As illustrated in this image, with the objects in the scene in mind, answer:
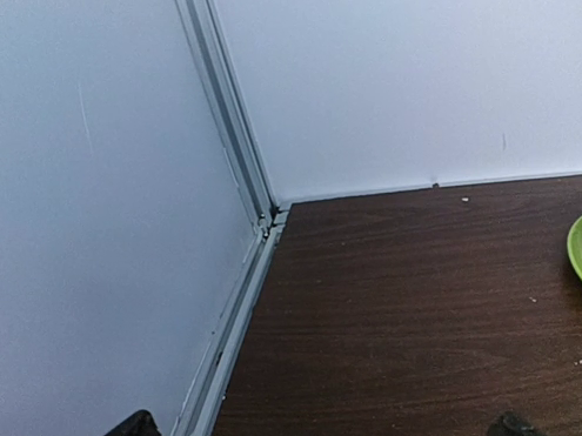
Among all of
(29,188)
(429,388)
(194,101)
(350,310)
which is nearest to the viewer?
(29,188)

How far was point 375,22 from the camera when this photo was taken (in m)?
0.388

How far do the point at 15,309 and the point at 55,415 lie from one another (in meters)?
0.065

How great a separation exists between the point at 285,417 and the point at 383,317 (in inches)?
4.29

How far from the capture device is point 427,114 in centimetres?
42.7

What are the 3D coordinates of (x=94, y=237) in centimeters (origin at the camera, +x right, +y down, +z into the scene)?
(-13.4, 1.2, 24.7)

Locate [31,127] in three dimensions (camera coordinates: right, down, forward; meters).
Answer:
(-0.159, -0.056, 0.203)

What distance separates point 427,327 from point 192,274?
21.0cm

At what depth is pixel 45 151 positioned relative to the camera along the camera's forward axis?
0.212m

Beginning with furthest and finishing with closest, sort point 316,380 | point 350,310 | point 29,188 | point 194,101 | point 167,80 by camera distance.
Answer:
point 194,101 > point 167,80 > point 350,310 > point 316,380 > point 29,188

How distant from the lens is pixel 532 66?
1.198 ft

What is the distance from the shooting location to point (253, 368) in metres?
0.285

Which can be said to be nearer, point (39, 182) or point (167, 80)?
point (39, 182)

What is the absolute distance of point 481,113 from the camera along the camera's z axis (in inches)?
16.10

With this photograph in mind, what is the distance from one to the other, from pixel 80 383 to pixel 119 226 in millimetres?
116

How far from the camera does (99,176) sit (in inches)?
10.21

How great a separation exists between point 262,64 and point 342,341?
12.65 inches

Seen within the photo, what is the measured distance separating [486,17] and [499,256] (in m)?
0.258

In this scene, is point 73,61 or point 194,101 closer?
point 73,61

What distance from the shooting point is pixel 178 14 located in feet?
1.235

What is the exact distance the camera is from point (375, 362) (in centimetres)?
26.0

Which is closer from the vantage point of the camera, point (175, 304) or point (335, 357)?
point (335, 357)

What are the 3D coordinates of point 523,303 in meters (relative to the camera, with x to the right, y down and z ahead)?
(0.178, 0.065, 0.261)
